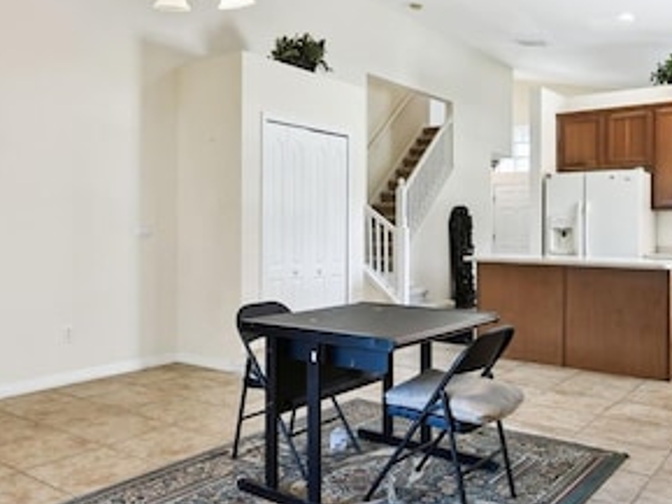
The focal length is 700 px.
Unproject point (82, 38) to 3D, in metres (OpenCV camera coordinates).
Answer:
(-1.84, -1.55, 4.90)

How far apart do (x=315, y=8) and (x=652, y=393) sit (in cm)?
453

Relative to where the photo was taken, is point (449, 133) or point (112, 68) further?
point (449, 133)

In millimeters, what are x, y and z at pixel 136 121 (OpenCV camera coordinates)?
(-1566, -1018, 5315)

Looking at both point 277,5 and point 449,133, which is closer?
point 277,5

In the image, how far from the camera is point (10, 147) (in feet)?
14.8

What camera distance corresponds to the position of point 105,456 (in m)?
3.49

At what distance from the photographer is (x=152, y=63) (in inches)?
213

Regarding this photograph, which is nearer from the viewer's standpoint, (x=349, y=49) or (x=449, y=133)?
(x=349, y=49)

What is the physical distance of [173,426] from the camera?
4008 millimetres

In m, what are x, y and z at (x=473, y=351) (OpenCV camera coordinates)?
(0.54, 0.40, 2.84)

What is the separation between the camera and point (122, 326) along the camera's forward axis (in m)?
5.32

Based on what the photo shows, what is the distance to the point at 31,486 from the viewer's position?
122 inches

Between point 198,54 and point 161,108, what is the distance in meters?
0.62

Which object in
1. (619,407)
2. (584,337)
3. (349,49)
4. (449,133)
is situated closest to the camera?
(619,407)

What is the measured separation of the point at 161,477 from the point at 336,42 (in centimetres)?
515

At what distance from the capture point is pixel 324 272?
20.5 ft

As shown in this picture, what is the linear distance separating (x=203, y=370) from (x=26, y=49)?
8.76 feet

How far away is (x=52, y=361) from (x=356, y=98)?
3.55m

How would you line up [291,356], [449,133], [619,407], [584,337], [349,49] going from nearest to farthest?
[291,356] < [619,407] < [584,337] < [349,49] < [449,133]

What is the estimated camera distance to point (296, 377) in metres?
3.22

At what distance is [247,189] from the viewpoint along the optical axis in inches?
212

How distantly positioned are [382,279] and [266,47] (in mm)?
2844
